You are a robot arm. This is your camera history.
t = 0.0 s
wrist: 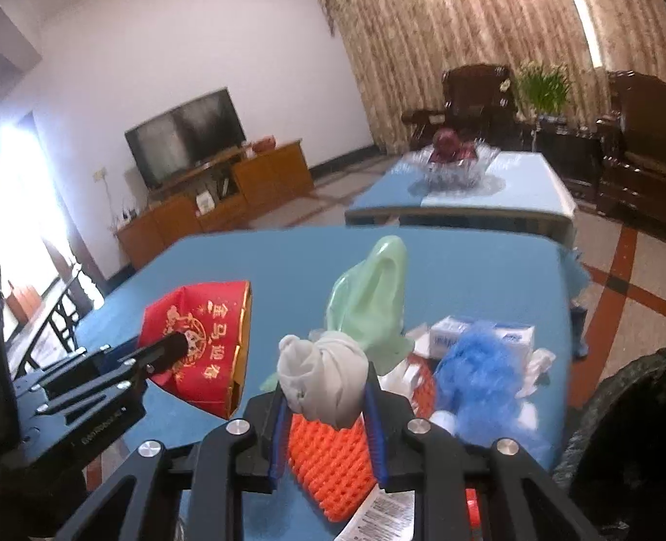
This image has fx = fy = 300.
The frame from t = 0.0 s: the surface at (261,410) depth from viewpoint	8.7 cm.
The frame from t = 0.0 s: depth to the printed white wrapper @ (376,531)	13.8 cm.
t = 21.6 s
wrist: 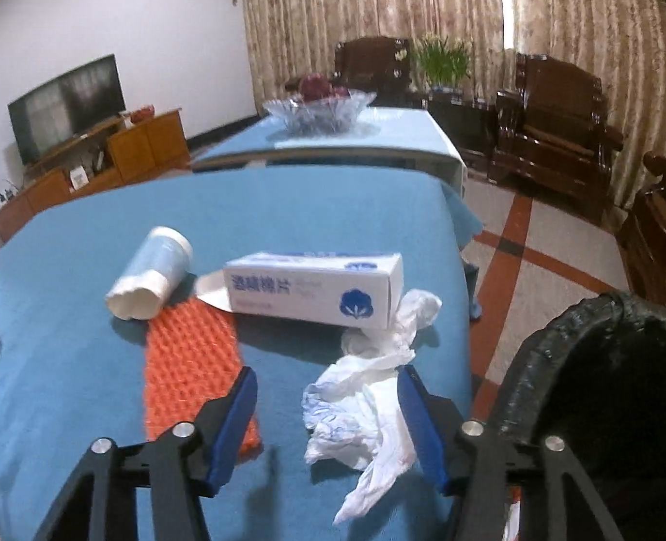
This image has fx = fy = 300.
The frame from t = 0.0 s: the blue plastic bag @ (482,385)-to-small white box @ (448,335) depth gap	9.2 cm.
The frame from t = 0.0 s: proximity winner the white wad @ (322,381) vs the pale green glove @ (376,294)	The white wad.
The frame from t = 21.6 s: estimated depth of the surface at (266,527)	9.8 cm.
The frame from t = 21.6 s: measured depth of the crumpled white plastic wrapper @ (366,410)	12.8 cm.
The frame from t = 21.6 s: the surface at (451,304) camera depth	20.5 cm.
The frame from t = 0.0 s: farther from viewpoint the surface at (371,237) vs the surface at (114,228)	The surface at (114,228).
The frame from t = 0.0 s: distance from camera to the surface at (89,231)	225.9 cm.
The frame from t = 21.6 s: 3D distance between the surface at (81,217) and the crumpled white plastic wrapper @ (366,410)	66.3 cm.
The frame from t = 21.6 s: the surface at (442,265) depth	23.9 cm.
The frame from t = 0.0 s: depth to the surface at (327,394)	9.8 cm.
